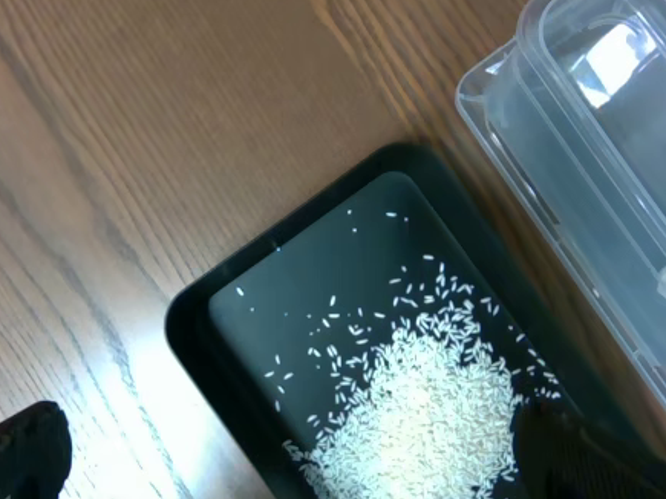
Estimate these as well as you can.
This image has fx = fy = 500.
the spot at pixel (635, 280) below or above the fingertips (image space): Above
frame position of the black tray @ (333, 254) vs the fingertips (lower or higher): Higher
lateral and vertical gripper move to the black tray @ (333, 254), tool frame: Right by 0.03 m and down by 0.07 m
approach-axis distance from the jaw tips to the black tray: 0.22 m
